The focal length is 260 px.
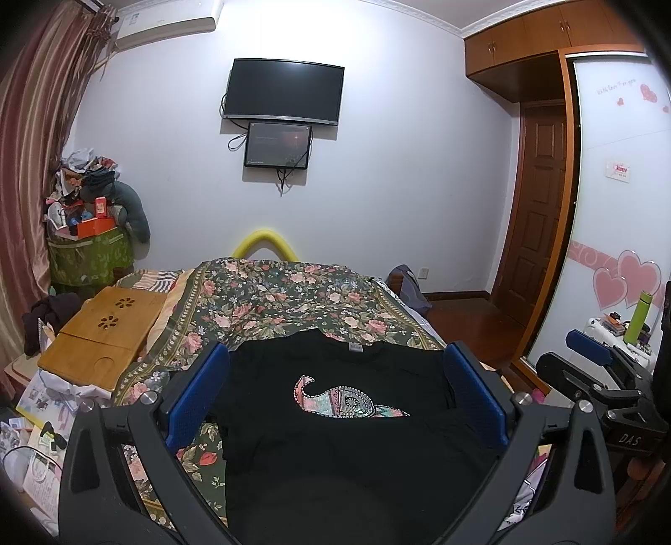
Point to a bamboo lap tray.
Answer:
(101,336)

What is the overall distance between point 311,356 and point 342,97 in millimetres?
1637

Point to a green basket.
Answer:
(90, 256)

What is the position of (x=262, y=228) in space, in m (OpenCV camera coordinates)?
(-0.490, -0.279, 1.645)

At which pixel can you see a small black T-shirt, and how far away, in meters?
(336, 453), 0.262 meters

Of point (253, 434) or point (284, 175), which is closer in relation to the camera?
point (253, 434)

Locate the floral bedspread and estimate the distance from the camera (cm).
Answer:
(273, 302), 79.9 cm

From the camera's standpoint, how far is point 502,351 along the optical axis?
149.5cm

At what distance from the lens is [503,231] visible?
210.7cm

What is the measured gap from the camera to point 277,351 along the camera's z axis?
0.481 metres

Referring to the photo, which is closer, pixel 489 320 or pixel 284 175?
pixel 284 175

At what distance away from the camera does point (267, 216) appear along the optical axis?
1625 mm

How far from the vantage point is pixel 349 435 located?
11.63 inches

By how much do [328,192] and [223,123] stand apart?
85.3 cm

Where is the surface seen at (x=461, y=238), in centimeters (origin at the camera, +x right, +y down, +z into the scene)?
(110.2, -28.2, 206.9)

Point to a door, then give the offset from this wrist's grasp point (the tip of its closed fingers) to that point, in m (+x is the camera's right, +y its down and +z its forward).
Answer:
(541, 201), offset (1.744, -0.622, 1.490)

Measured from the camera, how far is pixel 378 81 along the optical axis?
4.726 feet

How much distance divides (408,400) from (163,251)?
1.764 m

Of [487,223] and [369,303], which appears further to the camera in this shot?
[487,223]

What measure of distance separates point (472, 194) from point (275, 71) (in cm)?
180.5

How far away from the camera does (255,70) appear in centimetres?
118.9

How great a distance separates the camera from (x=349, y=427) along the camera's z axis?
1.021 ft
